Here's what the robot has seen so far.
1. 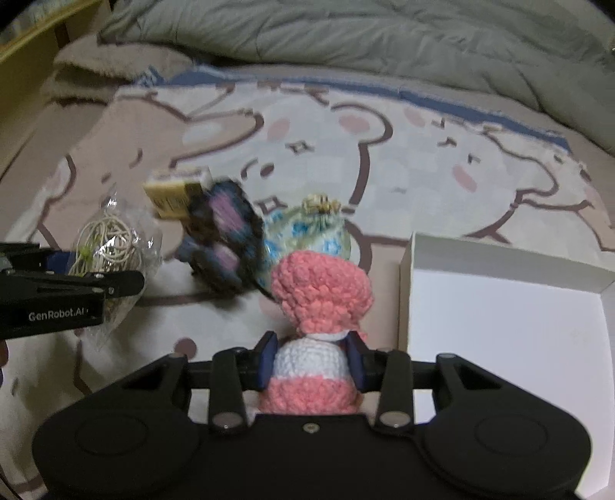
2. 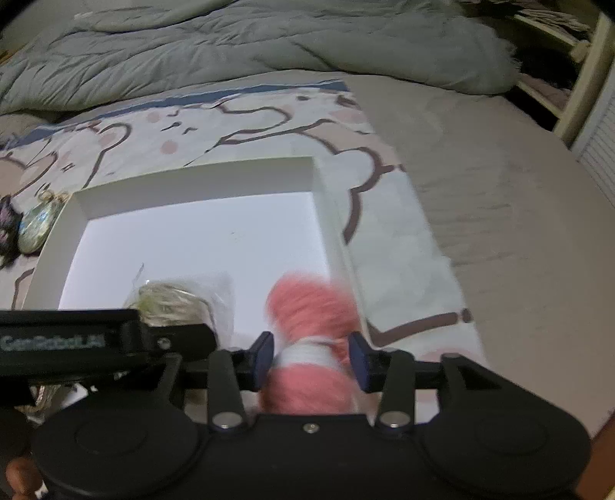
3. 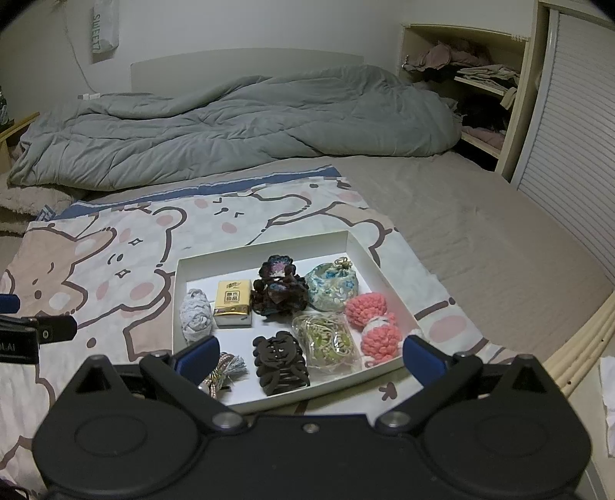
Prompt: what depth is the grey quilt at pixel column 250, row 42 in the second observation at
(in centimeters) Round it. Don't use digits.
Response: Fifty-six centimetres

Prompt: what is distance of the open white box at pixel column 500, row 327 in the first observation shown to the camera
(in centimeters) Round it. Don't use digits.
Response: Twenty-three centimetres

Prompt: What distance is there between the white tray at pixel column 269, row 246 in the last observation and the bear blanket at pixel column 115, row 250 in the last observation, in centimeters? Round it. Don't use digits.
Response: Thirty-six centimetres

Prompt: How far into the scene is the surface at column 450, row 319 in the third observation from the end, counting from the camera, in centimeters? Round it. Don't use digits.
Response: Twenty-three centimetres

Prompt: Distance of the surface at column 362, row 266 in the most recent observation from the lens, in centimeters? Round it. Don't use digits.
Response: Fifty centimetres

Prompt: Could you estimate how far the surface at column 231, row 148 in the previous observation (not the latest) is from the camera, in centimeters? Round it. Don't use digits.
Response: Thirty-nine centimetres

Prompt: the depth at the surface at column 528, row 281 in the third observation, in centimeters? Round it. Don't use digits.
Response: Fifty-two centimetres

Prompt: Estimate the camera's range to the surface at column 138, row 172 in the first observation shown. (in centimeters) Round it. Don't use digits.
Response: Thirty-three centimetres

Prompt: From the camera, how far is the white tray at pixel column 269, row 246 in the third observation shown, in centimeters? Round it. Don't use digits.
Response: Fifty centimetres

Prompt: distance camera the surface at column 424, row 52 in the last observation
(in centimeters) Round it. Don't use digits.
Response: One hundred twenty-one centimetres

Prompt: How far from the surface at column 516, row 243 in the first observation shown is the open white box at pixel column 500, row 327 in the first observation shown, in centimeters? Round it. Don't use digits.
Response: Twelve centimetres

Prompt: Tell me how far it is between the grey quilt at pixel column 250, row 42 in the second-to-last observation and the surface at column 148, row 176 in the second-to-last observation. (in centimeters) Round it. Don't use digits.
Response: Fifty-six centimetres

